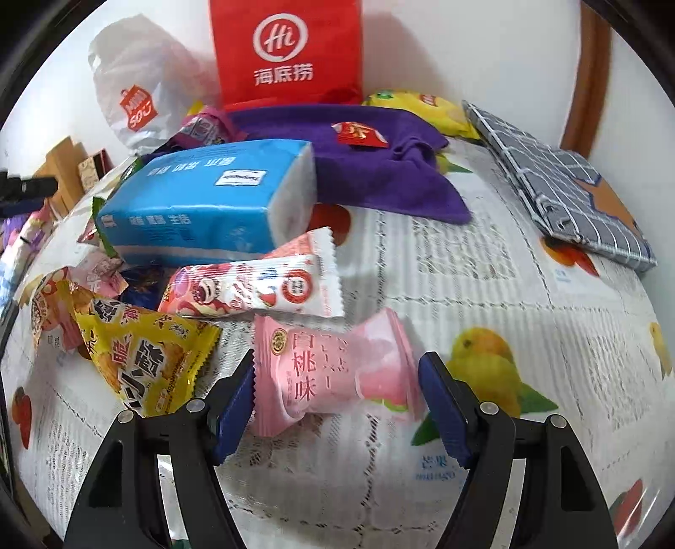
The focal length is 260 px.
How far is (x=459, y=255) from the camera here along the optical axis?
0.165m

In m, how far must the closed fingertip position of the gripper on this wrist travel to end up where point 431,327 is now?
0.049

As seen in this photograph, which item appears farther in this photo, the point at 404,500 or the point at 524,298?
the point at 524,298

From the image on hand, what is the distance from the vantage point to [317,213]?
19.3cm

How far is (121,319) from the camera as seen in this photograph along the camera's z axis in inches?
3.37

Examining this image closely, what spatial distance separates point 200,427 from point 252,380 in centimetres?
3.2

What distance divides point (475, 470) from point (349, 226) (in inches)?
6.53

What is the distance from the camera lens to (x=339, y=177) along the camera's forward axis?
18.2cm

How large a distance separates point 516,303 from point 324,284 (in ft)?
0.404

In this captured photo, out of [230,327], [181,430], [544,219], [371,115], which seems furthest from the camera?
[371,115]

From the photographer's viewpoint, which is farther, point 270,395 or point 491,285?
point 491,285

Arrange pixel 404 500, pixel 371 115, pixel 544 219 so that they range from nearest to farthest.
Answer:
pixel 404 500 < pixel 544 219 < pixel 371 115

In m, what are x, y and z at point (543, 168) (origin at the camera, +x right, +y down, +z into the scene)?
(0.272, -0.161, 0.245)

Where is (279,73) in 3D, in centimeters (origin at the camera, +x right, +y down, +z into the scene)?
(-9.3, -31.5, 27.8)

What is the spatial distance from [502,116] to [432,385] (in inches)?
21.58

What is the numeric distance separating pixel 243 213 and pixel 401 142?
0.166 m

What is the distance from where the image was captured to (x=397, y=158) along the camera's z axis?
19.6 cm

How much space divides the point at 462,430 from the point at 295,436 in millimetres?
67

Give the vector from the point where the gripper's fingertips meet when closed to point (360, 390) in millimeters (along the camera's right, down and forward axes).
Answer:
(6, 4, -33)

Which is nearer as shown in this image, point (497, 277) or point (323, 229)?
point (323, 229)

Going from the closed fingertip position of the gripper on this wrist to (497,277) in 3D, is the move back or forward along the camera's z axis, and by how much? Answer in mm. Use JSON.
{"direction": "forward", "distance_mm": 23}

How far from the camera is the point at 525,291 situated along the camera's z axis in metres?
0.144

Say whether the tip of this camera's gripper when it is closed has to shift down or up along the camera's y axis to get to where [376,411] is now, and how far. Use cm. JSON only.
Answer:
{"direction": "down", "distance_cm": 1.8}

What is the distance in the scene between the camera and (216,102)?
1.114ft

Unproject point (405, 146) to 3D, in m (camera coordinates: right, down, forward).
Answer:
(0.054, -0.121, 0.196)

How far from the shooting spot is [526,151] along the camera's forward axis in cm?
28.0

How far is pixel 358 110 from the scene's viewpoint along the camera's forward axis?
11.79 inches
